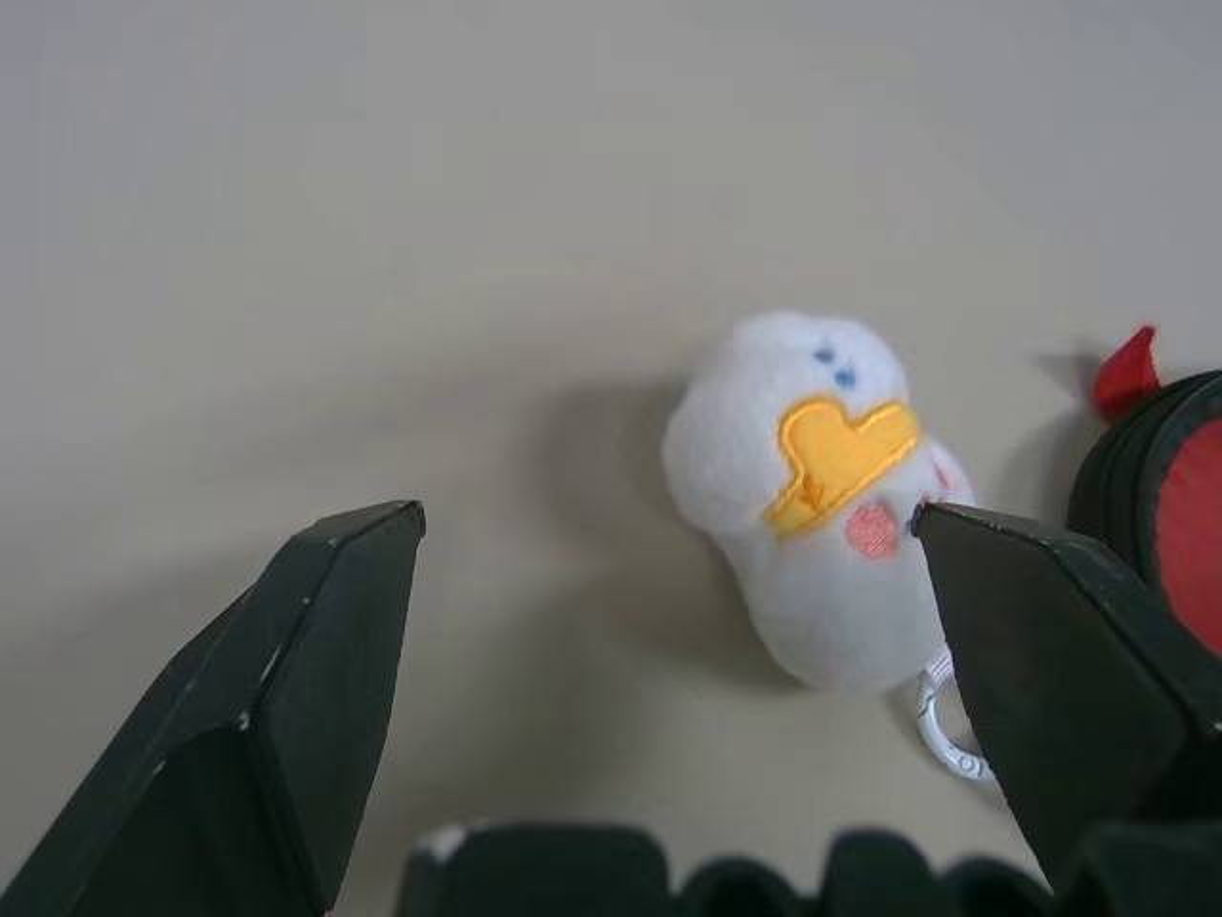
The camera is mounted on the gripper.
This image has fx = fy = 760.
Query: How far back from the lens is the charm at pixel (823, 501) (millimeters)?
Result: 128 millimeters
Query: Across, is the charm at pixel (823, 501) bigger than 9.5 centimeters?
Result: no
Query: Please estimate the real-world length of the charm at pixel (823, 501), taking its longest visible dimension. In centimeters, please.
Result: 6.7 centimeters
